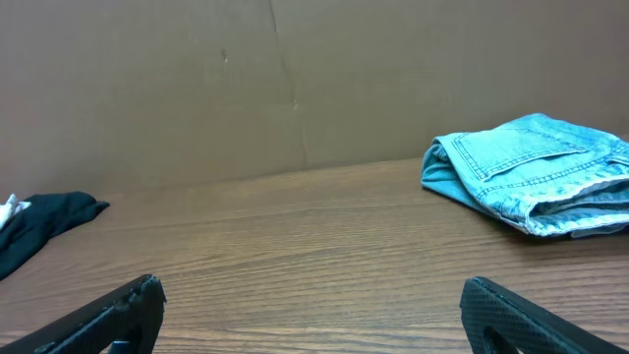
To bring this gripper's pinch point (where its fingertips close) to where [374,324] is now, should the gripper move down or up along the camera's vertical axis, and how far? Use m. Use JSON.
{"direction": "down", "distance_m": 0.105}

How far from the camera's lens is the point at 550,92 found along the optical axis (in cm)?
54.9

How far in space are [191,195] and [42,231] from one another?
0.263m

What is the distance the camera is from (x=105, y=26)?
1.795 feet

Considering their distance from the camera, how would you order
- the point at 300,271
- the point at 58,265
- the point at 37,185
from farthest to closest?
the point at 37,185, the point at 58,265, the point at 300,271

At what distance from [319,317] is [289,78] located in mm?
406

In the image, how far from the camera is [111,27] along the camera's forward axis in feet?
1.796

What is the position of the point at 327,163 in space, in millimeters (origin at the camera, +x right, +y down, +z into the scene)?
(32, -24, 646)

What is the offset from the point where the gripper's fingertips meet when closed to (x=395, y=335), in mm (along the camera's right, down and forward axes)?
(75, 108, 189)

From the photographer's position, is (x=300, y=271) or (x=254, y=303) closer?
(x=254, y=303)

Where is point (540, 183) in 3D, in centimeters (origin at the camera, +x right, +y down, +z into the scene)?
(26.2, 0.9, 36.2)

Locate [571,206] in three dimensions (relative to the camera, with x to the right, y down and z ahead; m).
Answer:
(0.265, 0.031, 0.322)

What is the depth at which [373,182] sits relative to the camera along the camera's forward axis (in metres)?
0.558

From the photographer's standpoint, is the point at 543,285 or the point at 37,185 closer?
the point at 543,285

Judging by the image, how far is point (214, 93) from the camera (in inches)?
23.37

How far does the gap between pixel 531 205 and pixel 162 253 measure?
0.477m

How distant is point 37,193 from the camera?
29.58 inches

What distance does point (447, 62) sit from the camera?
1.765ft

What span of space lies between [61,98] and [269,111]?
0.416 m

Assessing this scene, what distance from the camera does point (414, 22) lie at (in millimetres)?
511

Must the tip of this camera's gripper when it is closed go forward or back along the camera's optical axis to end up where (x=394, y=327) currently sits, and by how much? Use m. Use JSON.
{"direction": "forward", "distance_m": 0.196}

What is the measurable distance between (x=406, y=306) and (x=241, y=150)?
449 mm

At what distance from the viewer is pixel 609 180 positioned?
320 mm

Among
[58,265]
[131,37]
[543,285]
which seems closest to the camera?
[543,285]

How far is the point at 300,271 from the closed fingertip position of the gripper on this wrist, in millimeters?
300

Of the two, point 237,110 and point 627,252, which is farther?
point 237,110

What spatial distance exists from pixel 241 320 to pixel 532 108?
58.8cm
